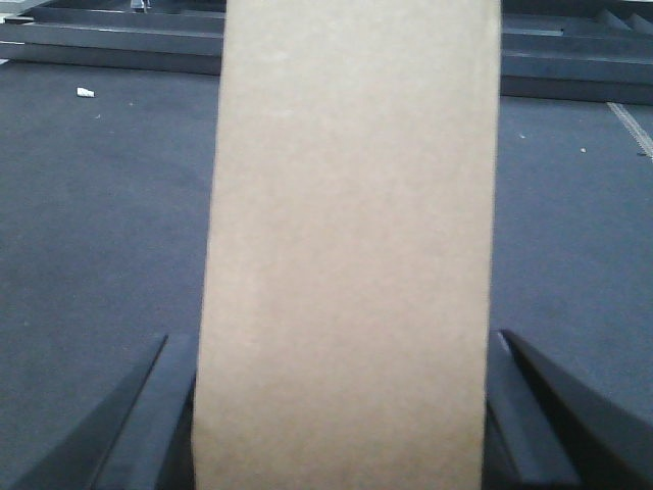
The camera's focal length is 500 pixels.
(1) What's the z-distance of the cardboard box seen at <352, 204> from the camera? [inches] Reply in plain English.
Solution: The camera is separated from the cardboard box seen at <352, 204> by 3.3 in.
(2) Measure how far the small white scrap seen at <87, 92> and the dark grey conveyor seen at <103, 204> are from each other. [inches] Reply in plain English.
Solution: The distance of the small white scrap seen at <87, 92> from the dark grey conveyor seen at <103, 204> is about 16.9 in.
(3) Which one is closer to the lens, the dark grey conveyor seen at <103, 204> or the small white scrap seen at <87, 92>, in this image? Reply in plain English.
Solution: Between the dark grey conveyor seen at <103, 204> and the small white scrap seen at <87, 92>, the lens is nearest to the dark grey conveyor.
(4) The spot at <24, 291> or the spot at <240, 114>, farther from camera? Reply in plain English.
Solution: When the spot at <24, 291> and the spot at <240, 114> are compared by camera distance, the farther is the spot at <24, 291>.
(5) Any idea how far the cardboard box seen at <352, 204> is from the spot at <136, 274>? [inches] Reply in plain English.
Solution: The actual distance between the cardboard box seen at <352, 204> and the spot at <136, 274> is close to 21.2 in.
